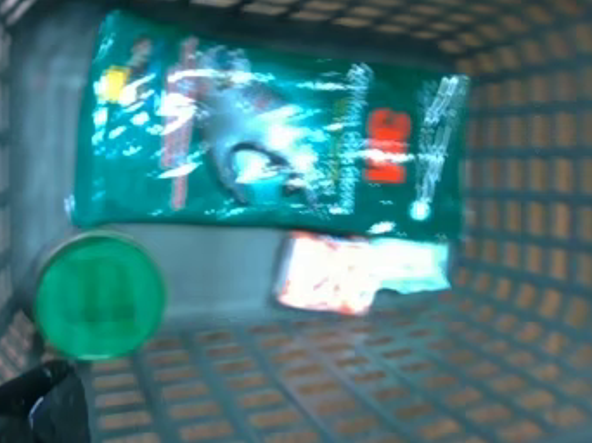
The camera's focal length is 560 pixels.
Which way should the end effector shift to line up with the green lid, left or right?
Answer: Easy: left.
